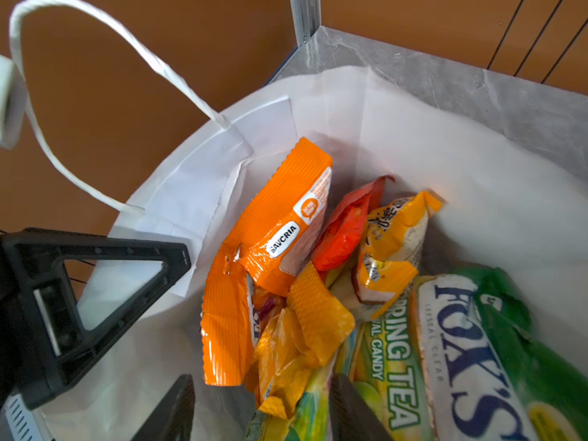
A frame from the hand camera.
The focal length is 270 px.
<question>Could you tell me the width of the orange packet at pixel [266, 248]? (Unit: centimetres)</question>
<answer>Best guess: 4.6 cm.</answer>
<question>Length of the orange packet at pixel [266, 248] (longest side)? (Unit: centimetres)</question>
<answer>I'd put the orange packet at pixel [266, 248] at 11.6 cm.</answer>
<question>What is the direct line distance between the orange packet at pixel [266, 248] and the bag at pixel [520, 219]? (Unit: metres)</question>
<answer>Estimated: 0.111 m.</answer>
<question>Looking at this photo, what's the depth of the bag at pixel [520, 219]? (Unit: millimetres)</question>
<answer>111 mm.</answer>
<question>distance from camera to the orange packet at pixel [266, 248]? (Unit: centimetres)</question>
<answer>I'd say 14.7 cm.</answer>
